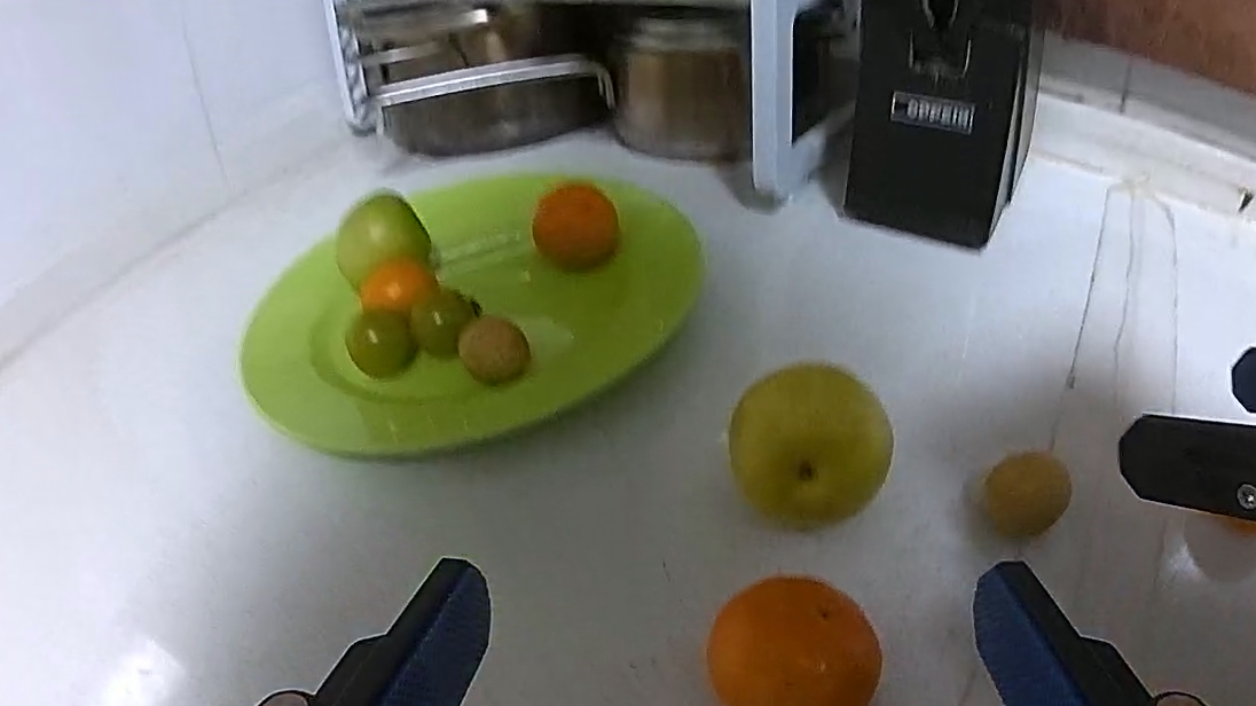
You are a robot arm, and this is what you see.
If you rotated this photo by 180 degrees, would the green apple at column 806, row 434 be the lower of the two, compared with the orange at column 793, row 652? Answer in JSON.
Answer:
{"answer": "yes"}
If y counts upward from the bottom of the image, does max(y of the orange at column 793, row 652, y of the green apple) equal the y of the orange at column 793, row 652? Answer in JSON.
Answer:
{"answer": "no"}
